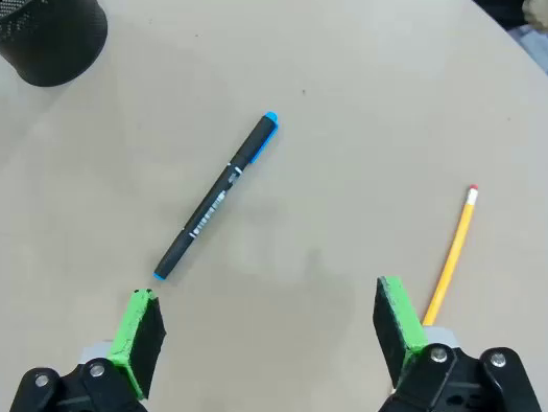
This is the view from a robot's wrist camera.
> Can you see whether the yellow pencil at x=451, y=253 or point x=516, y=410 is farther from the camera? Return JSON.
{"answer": "yellow pencil at x=451, y=253"}
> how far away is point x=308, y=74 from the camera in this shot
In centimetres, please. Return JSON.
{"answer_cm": 26.3}
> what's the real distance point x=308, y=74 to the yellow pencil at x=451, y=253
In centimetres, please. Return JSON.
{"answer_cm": 17.2}
